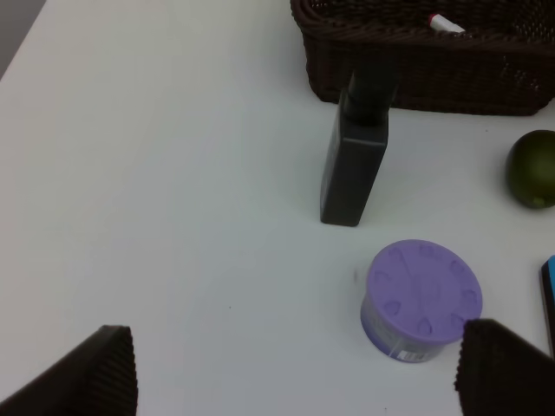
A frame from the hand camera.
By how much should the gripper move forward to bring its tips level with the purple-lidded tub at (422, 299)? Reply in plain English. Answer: Along where the gripper points, the separation between its tips and the purple-lidded tub at (422, 299) is 19.3 cm.
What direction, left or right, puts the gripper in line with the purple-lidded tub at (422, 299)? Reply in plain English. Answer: To reach the purple-lidded tub at (422, 299), the hand has to go right.
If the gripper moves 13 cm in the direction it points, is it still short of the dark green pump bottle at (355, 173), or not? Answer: yes
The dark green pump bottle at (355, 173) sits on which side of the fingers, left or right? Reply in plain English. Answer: Relative to the gripper, the dark green pump bottle at (355, 173) is on the right.
